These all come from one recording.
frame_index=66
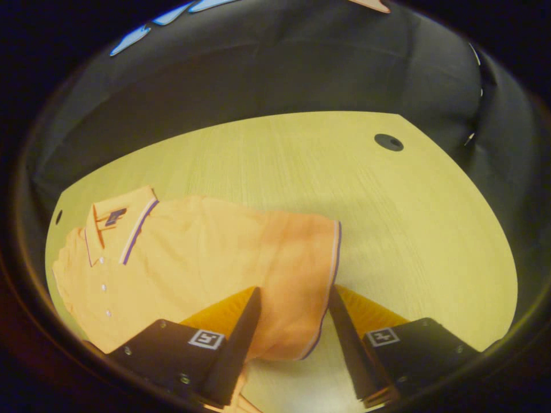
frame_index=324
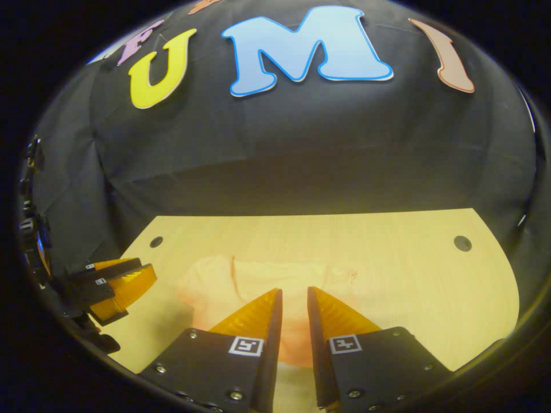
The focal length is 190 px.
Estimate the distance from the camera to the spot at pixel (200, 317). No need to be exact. The depth is 10 inches.
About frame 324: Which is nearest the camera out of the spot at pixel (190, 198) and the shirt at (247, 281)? The shirt at (247, 281) is in front.
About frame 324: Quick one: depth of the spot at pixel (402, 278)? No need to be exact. I'd estimate 10 inches.
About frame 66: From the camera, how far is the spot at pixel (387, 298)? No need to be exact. Around 5 inches.
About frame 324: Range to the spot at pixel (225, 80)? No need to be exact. About 14 inches.
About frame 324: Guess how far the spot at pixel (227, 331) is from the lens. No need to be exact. 3 inches.
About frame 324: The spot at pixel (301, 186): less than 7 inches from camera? Nope
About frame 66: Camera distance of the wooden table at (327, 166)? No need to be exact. It's 9 inches away.
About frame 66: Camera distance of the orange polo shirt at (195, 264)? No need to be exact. I'd estimate 6 inches.
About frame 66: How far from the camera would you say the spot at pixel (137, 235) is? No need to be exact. Close to 7 inches.
